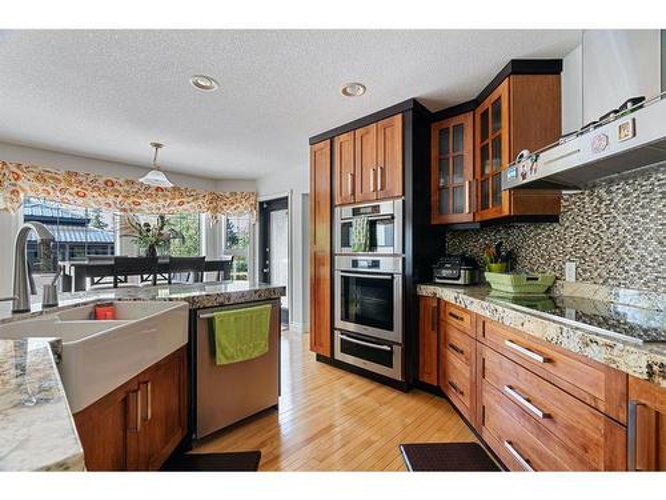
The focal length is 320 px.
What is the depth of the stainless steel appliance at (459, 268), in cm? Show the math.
Endpoints: (432, 270), (479, 270)
Actual span ≈ 35.8 cm
Span in pixels = 479 − 432 = 47 px
Depth = focal length × actual span ÷ span in pixels = 320 × 35.8 ÷ 47 = 243.7 cm
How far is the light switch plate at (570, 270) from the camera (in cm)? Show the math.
Endpoints: (570, 261), (569, 282)
Actual span ≈ 12.1 cm
Span in pixels = √((570 − 569)² + (282 − 261)²) = 21 px
Depth = focal length × actual span ÷ span in pixels = 320 × 12.1 ÷ 21 = 184.4 cm
